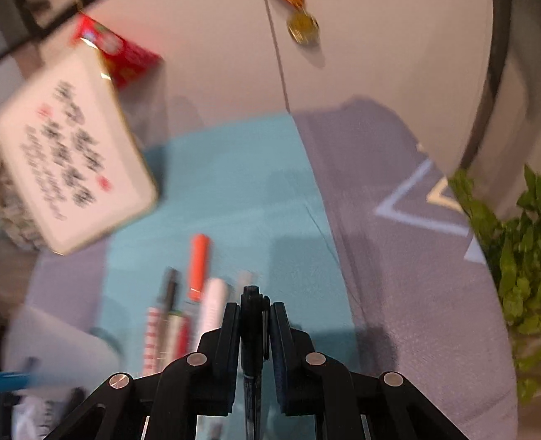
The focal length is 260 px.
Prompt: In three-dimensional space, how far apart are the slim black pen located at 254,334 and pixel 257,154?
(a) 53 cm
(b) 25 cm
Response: b

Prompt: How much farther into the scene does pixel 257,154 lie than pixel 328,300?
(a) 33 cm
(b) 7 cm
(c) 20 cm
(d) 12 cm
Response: d

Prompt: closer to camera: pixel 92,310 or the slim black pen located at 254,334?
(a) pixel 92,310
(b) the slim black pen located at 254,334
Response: b

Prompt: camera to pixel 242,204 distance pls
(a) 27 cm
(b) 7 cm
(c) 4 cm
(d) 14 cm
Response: a

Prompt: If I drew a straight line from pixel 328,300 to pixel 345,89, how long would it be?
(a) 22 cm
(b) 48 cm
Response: b

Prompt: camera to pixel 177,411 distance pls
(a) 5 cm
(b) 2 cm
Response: a

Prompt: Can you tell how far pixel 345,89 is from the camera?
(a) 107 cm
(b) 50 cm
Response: b

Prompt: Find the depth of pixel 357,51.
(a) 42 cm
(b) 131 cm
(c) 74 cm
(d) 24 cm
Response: a

